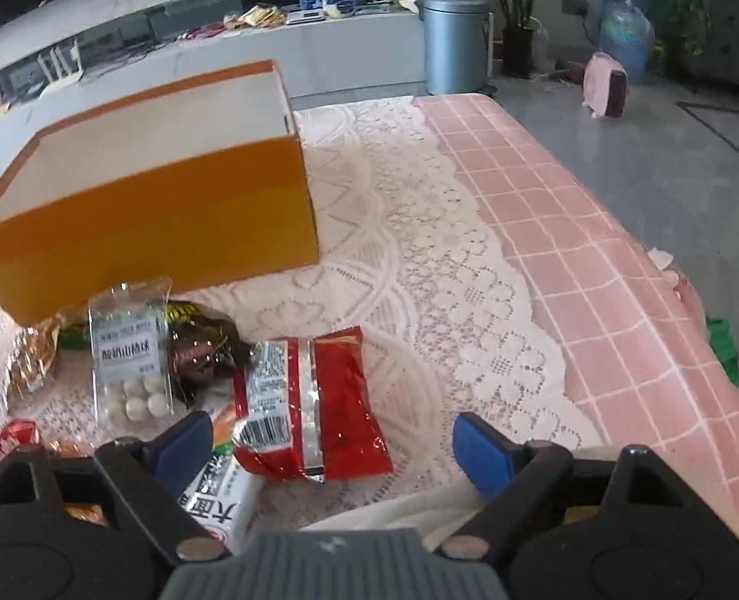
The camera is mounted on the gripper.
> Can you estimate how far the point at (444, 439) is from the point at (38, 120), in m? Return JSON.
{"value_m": 1.977}
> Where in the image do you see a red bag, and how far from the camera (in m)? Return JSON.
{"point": [311, 406], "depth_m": 0.238}
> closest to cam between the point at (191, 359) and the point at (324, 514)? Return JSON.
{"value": "point at (324, 514)"}
